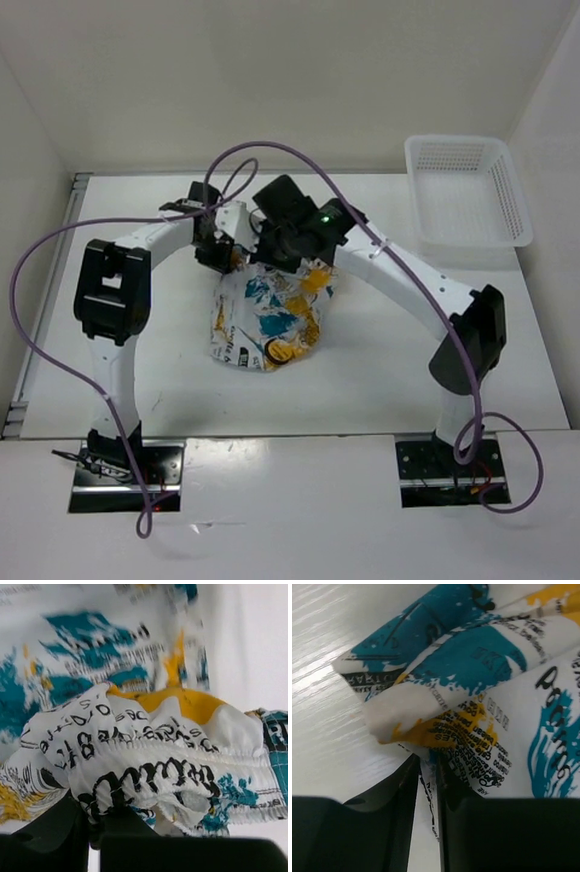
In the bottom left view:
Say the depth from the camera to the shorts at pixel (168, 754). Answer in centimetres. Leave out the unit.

11.4

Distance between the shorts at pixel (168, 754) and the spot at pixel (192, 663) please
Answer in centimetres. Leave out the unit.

28.0

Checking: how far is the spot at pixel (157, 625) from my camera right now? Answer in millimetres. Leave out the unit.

347

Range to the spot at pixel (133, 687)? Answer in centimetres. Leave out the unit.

35.5

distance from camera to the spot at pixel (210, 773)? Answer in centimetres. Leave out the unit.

12.1

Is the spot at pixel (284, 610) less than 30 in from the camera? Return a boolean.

True

